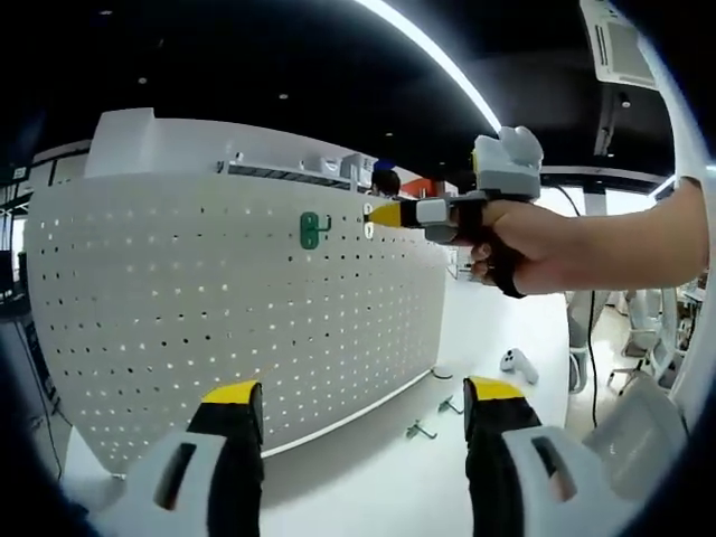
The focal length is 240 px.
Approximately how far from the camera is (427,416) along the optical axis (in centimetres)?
36.4

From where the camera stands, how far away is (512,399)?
3.02 inches

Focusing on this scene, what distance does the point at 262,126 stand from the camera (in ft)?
7.845

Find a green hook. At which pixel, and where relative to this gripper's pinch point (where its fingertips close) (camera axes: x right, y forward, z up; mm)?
(313,228), offset (-54, 150, 104)

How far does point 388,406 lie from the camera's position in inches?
15.80

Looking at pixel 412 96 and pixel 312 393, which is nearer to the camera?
pixel 312 393

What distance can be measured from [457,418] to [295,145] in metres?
3.217

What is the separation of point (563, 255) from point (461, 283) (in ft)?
6.022

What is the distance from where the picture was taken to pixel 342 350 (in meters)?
0.333

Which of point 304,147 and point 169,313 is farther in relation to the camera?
point 304,147

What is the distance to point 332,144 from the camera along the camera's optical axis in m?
3.079

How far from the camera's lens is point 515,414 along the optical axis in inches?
2.61

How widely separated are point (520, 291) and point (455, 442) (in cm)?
27.1

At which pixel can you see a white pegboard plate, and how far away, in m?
(224,302), 0.215 m

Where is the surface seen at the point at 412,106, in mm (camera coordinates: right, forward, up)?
(654, 2430, 2133)

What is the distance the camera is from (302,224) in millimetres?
266

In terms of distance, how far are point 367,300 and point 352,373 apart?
0.392 ft

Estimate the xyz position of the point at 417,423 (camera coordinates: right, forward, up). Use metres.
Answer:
(0.098, 0.343, -0.260)

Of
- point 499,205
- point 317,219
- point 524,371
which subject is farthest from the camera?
point 524,371
